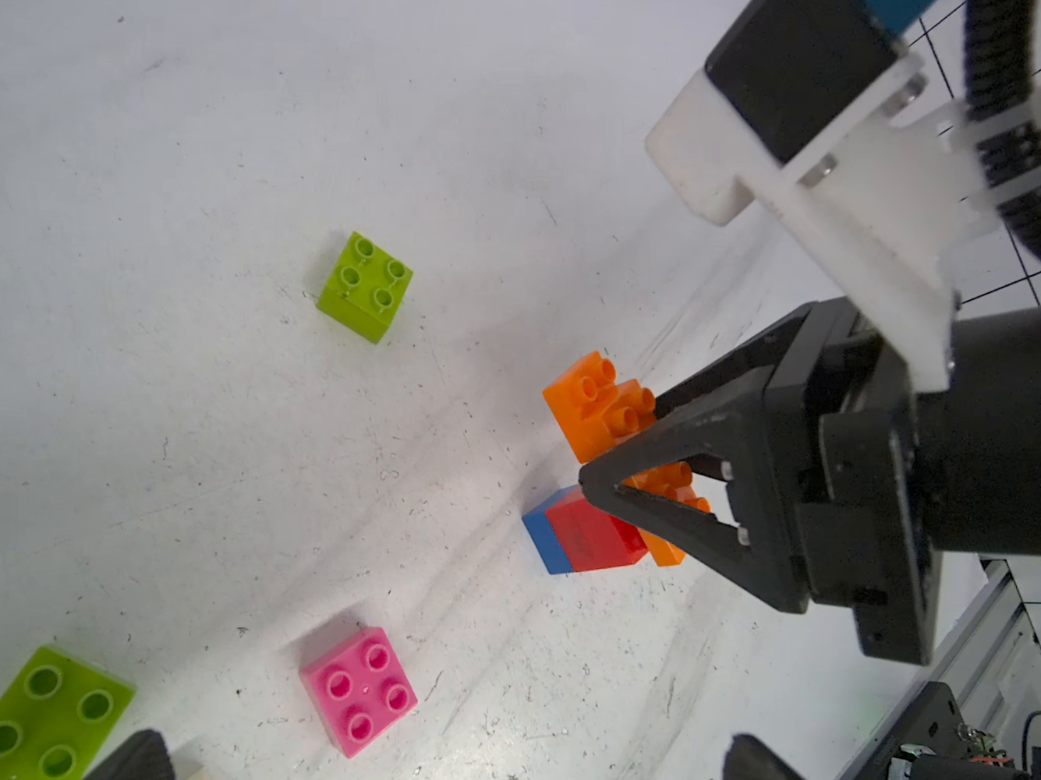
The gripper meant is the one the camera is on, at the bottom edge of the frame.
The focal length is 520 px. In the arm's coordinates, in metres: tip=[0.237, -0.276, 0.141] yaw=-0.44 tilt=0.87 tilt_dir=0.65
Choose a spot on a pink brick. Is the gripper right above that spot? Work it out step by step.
Pink brick: pixel (358, 690)
Going straight down, the gripper lands at: (302, 690)
Offset right in the picture ≈ 0.019 m
Offset up in the picture ≈ 0.000 m
Picture right, in the arm's axes = (cos(yaw), sin(yaw)) = (cos(-0.44), sin(-0.44)) = (0.905, -0.426)
Picture up, in the arm's axes = (-sin(yaw), cos(yaw)) = (0.426, 0.905)
Move = offset right · picture right + offset up · picture up = 0.019 · (0.905, -0.426) + 0.000 · (0.426, 0.905) = (0.017, -0.008) m
Target = tip + move = (0.237, -0.276) + (0.017, -0.008) = (0.254, -0.284) m
Length of the move = √(0.017² + (-0.008)²) = 0.019 m
Lined up (within 0.02 m)? 0.019 < 0.02, so yes
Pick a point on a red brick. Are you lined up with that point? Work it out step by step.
Red brick: pixel (593, 538)
Going straight down, the gripper lands at: (302, 690)
Offset right in the picture ≈ 0.114 m
Offset up in the picture ≈ 0.055 m
Picture right, in the arm's axes = (cos(yaw), sin(yaw)) = (cos(-0.44), sin(-0.44)) = (0.905, -0.426)
Picture up, in the arm's axes = (-sin(yaw), cos(yaw)) = (0.426, 0.905)
Move = offset right · picture right + offset up · picture up = 0.114 · (0.905, -0.426) + 0.055 · (0.426, 0.905) = (0.127, 0.001) m
Target = tip + move = (0.237, -0.276) + (0.127, 0.001) = (0.364, -0.275) m
Length of the move = √(0.127² + 0.001²) = 0.127 m
Lined up (within 0.02 m)? 0.127 ≥ 0.02, so no
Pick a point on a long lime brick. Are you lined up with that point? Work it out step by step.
Long lime brick: pixel (0, 774)
Going straight down, the gripper lands at: (302, 690)
Offset right in the picture ≈ -0.084 m
Offset up in the picture ≈ -0.016 m
Picture right, in the arm's axes = (cos(yaw), sin(yaw)) = (cos(-0.44), sin(-0.44)) = (0.905, -0.426)
Picture up, in the arm's axes = (-sin(yaw), cos(yaw)) = (0.426, 0.905)
Move = offset right · picture right + offset up · picture up = -0.084 · (0.905, -0.426) + (-0.016) · (0.426, 0.905) = (-0.083, 0.021) m
Target = tip + move = (0.237, -0.276) + (-0.083, 0.021) = (0.154, -0.255) m
Length of the move = √((-0.083)² + 0.021²) = 0.086 m
Lined up (within 0.02 m)? 0.086 ≥ 0.02, so no
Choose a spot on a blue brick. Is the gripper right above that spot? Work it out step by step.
Blue brick: pixel (539, 535)
Going straight down, the gripper lands at: (302, 690)
Offset right in the picture ≈ 0.111 m
Offset up in the picture ≈ 0.060 m
Picture right, in the arm's axes = (cos(yaw), sin(yaw)) = (cos(-0.44), sin(-0.44)) = (0.905, -0.426)
Picture up, in the arm's axes = (-sin(yaw), cos(yaw)) = (0.426, 0.905)
Move = offset right · picture right + offset up · picture up = 0.111 · (0.905, -0.426) + 0.060 · (0.426, 0.905) = (0.126, 0.007) m
Target = tip + move = (0.237, -0.276) + (0.126, 0.007) = (0.363, -0.269) m
Length of the move = √(0.126² + 0.007²) = 0.126 m
Lined up (within 0.02 m)? 0.126 ≥ 0.02, so no
